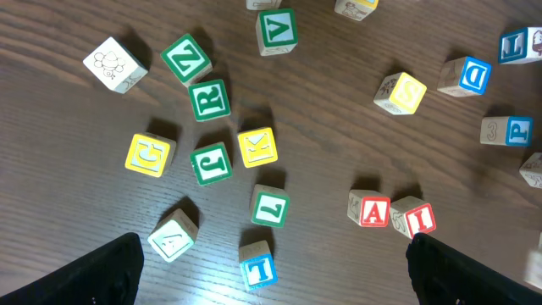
Prompt: Am I supposed to move up or down in my camera frame to point at the block seen at x=112, y=63?
Response: up

Prompt: Am I supposed to move up or down in my camera frame to point at the blue-edged cube seen at x=466, y=72?
Response: up

Prompt: How far to go forward till I'm level with the block seen at x=112, y=63 in cm? Number only.
Response: 15.2

Prompt: Would you say the small cube seen at x=174, y=235 is less than 30 centimeters from the gripper's fingertips?
Response: yes

Prompt: fingertips to the blue-edged cube seen at x=466, y=72, forward component along the tool axis only in cm? Number only.
Response: 20.0

Prompt: The block seen at x=112, y=63 on the left side of the tool?
Response: yes

